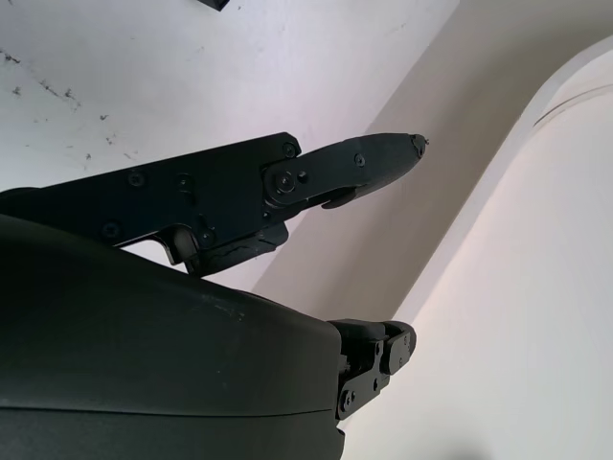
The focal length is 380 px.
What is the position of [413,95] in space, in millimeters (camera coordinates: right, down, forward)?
(271, -371, 1029)

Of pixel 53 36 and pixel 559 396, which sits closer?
pixel 53 36

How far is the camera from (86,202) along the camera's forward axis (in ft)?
0.22

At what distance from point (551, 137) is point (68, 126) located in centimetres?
118.6

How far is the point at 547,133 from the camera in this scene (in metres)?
1.07

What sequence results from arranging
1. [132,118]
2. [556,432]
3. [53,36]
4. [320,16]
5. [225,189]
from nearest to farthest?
[225,189] < [53,36] < [132,118] < [320,16] < [556,432]

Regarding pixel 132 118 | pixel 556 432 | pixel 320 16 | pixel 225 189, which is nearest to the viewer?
pixel 225 189

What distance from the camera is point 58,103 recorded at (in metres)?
0.23

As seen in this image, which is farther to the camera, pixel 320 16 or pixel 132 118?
pixel 320 16

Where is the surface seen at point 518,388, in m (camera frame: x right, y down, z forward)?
(0.477, 0.369, 0.873)

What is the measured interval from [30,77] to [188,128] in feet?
0.47

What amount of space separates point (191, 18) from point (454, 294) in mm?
842

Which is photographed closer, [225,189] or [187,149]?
[225,189]

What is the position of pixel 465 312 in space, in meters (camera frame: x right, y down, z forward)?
(0.370, 0.202, 0.923)

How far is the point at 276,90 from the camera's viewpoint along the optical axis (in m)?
0.45

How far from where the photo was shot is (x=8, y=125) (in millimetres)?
216

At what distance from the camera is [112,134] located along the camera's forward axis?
0.920ft

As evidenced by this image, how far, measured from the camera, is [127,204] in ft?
0.23

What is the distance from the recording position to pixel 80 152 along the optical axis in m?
0.27

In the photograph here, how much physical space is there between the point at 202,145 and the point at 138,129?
0.08 m

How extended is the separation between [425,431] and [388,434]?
88 millimetres

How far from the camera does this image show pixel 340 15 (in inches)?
19.46

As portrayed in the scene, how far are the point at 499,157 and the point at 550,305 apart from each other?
1.286 ft
